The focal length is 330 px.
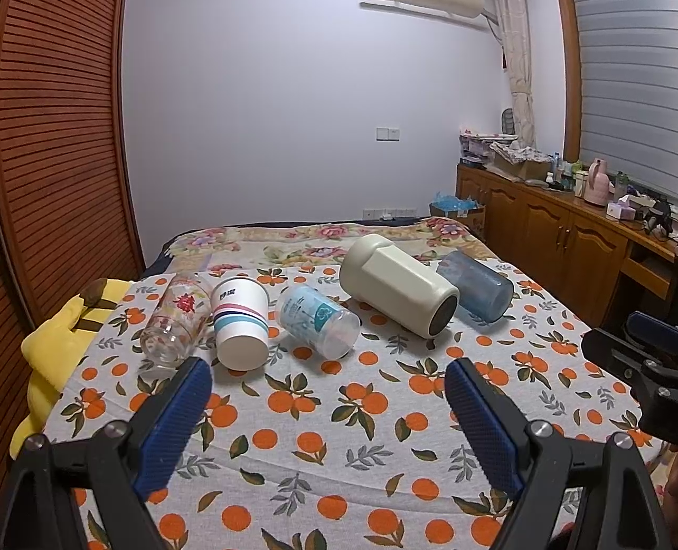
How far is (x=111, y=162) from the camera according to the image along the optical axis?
0.945 meters

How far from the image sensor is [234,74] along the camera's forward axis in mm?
1764

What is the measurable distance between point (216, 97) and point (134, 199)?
0.942 meters

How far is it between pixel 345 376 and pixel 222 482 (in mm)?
157

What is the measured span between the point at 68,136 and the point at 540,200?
2.097 metres

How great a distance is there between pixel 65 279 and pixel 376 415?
0.906 m

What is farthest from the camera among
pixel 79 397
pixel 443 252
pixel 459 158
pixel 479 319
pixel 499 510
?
pixel 459 158

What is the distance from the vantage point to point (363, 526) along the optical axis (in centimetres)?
17.0

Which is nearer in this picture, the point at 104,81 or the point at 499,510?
the point at 499,510

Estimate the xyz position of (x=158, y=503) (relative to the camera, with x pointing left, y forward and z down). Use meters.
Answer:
(0.130, 0.164, 0.168)

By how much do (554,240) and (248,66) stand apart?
2.126 meters

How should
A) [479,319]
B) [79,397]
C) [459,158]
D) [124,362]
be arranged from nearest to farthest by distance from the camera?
[79,397]
[124,362]
[479,319]
[459,158]

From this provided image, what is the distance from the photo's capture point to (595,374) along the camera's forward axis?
0.287 metres

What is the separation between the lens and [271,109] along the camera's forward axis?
6.327ft

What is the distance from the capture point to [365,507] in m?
0.185

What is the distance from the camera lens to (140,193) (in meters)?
1.978

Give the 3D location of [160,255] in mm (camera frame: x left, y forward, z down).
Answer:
(759, 1230, -82)

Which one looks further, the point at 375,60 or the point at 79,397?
the point at 375,60

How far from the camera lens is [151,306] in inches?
15.86

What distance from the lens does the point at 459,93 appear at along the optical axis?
207.2 cm

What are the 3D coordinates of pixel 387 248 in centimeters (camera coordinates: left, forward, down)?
(-5.9, 39.5, -3.2)

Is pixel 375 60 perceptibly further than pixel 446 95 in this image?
No

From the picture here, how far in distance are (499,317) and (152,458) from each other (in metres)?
0.422
